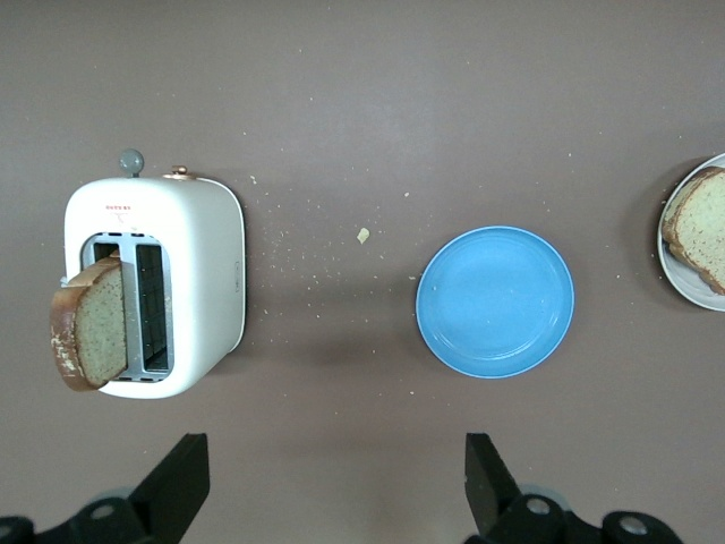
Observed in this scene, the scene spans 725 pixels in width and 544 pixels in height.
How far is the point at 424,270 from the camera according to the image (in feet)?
1.88

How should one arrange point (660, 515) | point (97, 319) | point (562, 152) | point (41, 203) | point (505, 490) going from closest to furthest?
1. point (505, 490)
2. point (97, 319)
3. point (562, 152)
4. point (41, 203)
5. point (660, 515)

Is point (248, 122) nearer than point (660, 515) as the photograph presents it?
Yes

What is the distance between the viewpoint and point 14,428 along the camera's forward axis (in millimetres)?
640

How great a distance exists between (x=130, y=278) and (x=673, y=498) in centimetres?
76.6

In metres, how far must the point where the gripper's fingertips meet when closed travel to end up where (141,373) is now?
0.35

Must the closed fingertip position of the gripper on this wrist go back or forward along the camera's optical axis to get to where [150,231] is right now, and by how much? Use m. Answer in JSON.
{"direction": "forward", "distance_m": 0.247}

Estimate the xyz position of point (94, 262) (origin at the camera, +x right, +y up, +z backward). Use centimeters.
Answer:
(-26.5, 1.4, -42.5)

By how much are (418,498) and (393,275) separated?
33.3cm

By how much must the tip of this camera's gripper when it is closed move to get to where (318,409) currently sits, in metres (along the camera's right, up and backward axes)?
(-0.056, -0.124, -0.452)

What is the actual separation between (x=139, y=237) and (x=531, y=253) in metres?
0.45

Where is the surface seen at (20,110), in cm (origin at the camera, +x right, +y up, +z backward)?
(-43.8, 21.1, -55.2)

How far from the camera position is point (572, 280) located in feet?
1.87

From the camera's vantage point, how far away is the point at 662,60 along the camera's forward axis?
515mm

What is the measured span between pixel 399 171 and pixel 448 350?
0.24 meters

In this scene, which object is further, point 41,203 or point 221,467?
point 221,467

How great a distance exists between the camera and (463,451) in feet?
2.04

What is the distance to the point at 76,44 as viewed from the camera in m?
0.54

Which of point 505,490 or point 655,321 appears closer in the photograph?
point 505,490

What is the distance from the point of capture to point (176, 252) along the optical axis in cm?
41.4

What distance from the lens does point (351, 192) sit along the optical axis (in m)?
0.56

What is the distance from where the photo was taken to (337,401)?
0.61 meters

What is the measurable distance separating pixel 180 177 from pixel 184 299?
0.531 feet

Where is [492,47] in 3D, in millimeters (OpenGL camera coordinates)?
(150, 274, -519)

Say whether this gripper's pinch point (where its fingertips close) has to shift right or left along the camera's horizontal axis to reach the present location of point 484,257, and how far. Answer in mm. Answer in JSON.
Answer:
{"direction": "right", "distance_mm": 161}

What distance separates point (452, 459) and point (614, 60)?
55.6 centimetres

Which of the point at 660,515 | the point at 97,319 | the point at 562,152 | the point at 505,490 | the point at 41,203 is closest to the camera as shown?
the point at 505,490
